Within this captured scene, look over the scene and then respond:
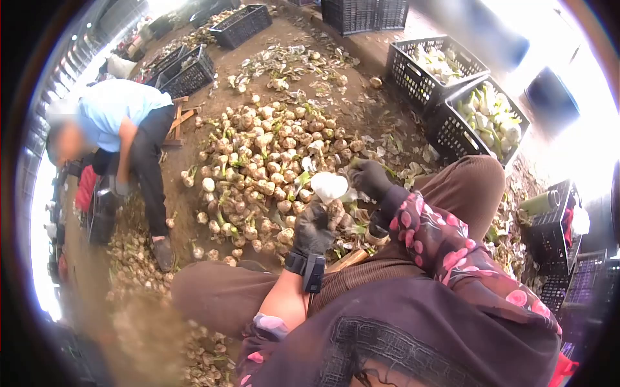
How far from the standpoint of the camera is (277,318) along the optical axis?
0.288 m

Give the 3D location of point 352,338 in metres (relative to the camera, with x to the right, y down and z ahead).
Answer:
(0.032, 0.157, 0.184)

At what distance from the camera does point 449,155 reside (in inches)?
25.37

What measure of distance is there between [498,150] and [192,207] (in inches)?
55.43

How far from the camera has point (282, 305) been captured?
317mm

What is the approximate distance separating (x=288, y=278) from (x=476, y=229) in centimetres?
41.2

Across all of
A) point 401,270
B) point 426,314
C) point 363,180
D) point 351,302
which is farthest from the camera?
point 363,180

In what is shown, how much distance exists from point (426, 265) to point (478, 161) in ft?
0.852

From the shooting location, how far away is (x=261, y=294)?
1.185 feet

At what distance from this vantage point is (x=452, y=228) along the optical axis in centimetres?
30.6

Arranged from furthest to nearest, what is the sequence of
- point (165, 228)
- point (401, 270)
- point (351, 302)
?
point (165, 228) > point (401, 270) > point (351, 302)

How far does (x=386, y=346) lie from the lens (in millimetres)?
147

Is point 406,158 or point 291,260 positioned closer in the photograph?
point 291,260

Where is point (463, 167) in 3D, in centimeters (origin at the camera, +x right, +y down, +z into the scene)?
(31.2, -7.4, 36.2)

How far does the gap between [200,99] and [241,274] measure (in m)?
1.311

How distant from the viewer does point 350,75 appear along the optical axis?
0.914 metres

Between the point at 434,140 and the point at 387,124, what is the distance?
0.755 feet

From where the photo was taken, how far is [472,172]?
340 mm

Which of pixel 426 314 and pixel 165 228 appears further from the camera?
pixel 165 228

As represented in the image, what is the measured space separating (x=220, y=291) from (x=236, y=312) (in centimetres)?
5.1

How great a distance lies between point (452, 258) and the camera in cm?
27.2

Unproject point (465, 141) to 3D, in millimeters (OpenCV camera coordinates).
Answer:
(470, -193, 519)

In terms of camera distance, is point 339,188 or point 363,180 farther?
point 363,180
